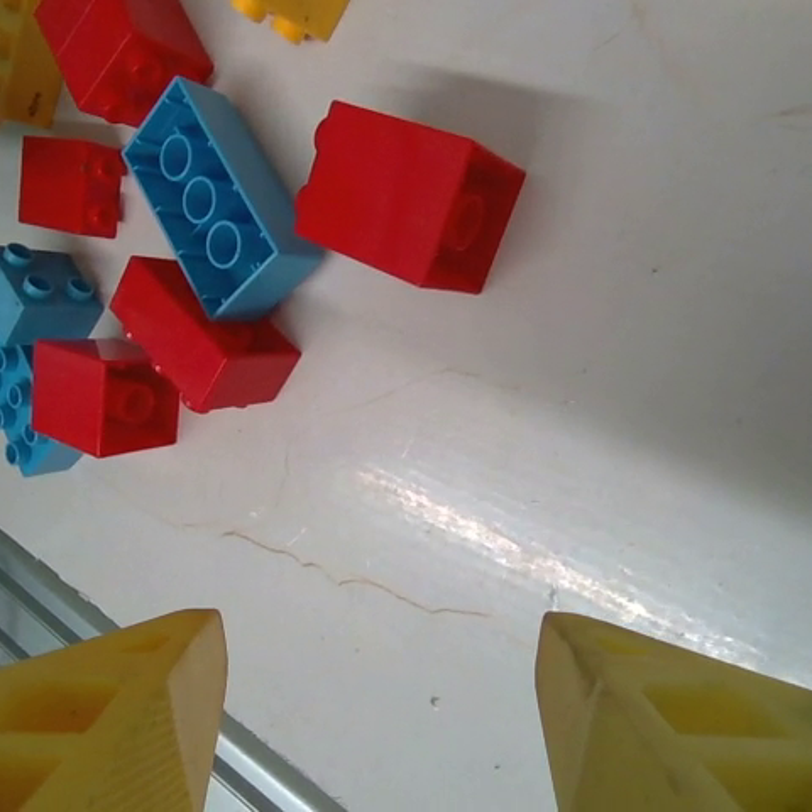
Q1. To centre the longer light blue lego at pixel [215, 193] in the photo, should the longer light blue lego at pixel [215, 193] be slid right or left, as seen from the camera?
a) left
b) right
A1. b

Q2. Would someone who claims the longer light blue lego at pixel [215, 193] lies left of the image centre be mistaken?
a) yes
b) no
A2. b

